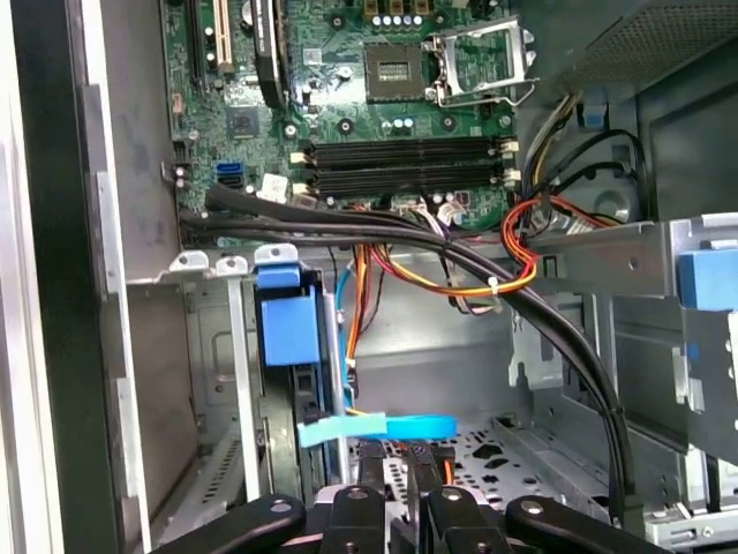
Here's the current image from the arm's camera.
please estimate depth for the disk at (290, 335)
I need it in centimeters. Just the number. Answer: 18.3
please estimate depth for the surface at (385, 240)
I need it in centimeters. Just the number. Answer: 26.6
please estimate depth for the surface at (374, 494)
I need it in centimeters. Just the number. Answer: 11.4
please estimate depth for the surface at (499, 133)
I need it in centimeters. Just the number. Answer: 32.5
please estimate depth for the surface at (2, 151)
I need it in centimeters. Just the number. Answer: 31.7
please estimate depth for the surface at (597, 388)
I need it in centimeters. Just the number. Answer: 22.6
